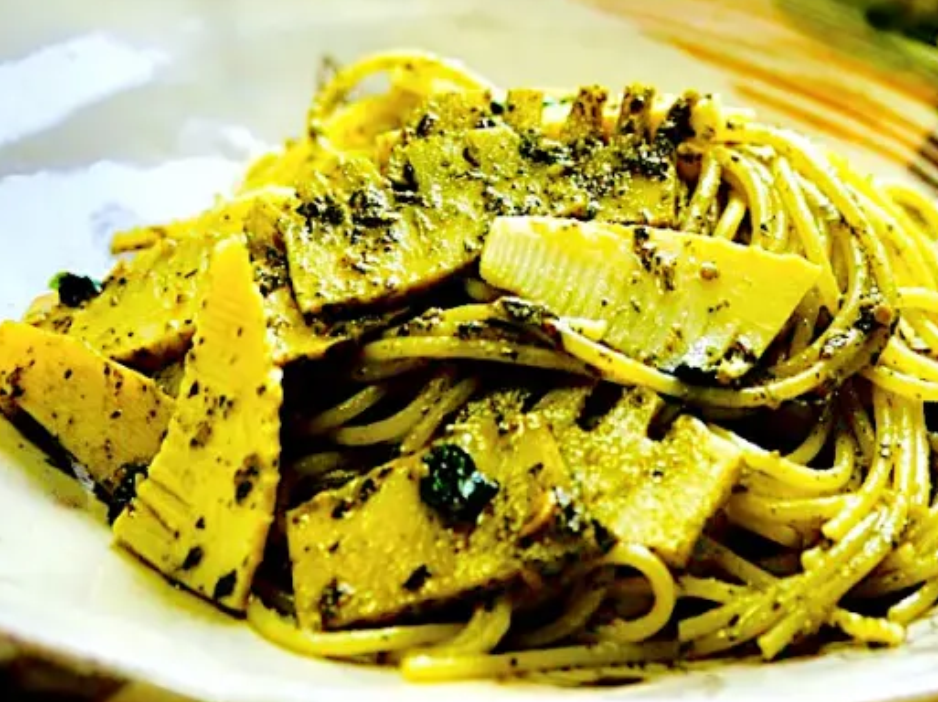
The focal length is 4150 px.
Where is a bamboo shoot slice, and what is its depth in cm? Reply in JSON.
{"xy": [216, 448], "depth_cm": 58.7}
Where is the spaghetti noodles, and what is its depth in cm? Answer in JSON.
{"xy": [543, 382], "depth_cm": 61.1}
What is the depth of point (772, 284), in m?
0.614
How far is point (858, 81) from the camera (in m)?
0.716
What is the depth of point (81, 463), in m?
0.602
